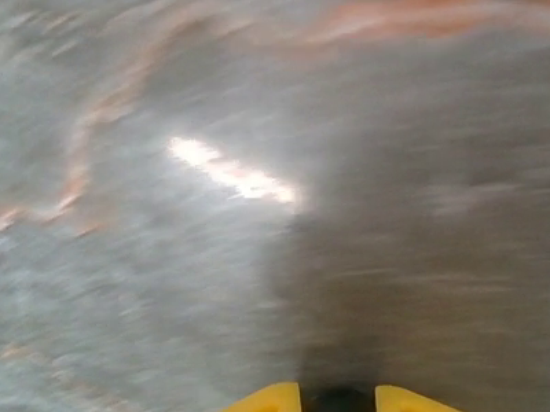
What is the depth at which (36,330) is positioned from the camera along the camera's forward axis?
112 millimetres

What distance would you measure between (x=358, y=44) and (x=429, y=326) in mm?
44

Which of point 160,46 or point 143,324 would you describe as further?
point 143,324

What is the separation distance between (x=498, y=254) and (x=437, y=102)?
2.4 cm

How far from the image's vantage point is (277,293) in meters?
0.09

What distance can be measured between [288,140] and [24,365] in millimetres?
78

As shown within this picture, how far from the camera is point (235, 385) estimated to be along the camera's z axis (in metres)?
0.10

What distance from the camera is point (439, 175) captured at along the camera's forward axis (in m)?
0.07

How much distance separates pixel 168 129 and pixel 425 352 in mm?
54

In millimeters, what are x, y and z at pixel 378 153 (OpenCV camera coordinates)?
(15, -8, 75)

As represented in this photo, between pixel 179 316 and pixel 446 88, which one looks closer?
pixel 446 88

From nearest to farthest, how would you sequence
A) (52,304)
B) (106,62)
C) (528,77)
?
(528,77) → (106,62) → (52,304)

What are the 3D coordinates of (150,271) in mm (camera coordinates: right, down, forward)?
(-21, 11, 97)

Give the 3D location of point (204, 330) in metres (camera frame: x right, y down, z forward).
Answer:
(-0.012, 0.022, 0.098)

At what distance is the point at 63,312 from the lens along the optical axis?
108 millimetres

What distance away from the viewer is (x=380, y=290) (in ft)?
0.27

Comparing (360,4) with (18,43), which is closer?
(360,4)

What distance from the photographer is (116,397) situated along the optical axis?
11.2 centimetres

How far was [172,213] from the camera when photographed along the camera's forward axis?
9.1 cm

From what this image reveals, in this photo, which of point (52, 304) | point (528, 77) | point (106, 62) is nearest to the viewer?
point (528, 77)

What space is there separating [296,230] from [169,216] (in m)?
0.02

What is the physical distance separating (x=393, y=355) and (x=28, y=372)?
7.8cm

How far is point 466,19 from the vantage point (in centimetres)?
6.5
